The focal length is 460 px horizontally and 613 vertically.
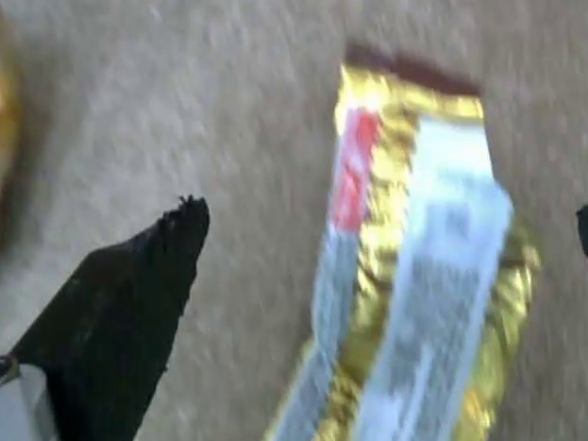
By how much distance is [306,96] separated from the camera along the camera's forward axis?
212 millimetres

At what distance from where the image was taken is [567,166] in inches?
6.95

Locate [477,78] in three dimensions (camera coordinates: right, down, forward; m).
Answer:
(0.082, -0.048, 0.196)

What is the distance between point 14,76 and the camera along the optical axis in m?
0.24

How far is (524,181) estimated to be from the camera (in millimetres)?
179

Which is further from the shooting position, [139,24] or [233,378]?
[139,24]

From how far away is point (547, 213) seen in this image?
0.567ft

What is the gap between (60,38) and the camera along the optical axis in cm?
25.3

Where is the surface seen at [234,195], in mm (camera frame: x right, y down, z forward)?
(-25, -8, 206)

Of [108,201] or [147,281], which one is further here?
[108,201]

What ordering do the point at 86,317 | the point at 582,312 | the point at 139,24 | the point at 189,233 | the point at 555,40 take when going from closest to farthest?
the point at 86,317 < the point at 189,233 < the point at 582,312 < the point at 555,40 < the point at 139,24

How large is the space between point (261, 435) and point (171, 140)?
0.357ft

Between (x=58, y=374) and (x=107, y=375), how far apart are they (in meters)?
0.01

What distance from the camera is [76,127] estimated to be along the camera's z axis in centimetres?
23.4

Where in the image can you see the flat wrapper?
(415,312)

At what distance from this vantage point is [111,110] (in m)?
0.23

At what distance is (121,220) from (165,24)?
80mm

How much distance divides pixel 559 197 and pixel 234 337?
0.14 m
